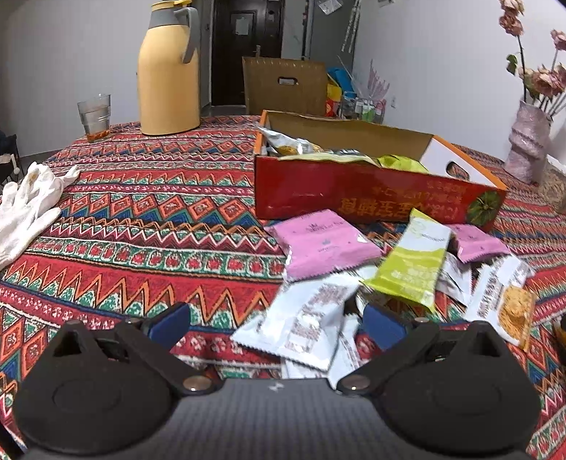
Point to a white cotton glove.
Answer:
(24, 209)

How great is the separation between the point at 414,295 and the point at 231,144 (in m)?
0.41

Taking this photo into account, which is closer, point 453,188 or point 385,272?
point 385,272

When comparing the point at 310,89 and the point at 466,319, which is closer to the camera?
the point at 466,319

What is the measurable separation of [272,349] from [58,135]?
3667mm

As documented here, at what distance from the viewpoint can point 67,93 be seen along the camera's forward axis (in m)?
2.02

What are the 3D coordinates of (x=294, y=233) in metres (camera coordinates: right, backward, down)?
(0.009, -0.222, 0.003)

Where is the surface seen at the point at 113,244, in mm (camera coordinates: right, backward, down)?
(-166, -229, 13)

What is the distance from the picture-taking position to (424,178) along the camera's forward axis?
0.25 metres

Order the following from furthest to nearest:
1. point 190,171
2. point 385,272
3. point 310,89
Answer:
1. point 310,89
2. point 190,171
3. point 385,272

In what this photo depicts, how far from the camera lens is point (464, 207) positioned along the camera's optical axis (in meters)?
0.27

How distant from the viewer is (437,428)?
3.7cm

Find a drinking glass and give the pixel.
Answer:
(95,117)

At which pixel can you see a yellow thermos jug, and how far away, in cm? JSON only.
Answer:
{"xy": [169, 71], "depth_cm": 44.5}

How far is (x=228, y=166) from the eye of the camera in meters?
0.39

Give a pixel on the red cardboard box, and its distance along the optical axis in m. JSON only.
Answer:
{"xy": [354, 195], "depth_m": 0.265}

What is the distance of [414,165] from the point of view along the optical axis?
0.32 m

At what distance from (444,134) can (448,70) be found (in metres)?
0.36

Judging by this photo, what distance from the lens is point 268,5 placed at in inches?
132.80

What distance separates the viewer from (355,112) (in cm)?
192.1

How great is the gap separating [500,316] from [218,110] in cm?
442.2

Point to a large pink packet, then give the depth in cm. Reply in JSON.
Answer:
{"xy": [322, 244], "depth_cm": 20.7}

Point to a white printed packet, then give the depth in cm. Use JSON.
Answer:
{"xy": [307, 322], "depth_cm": 15.0}
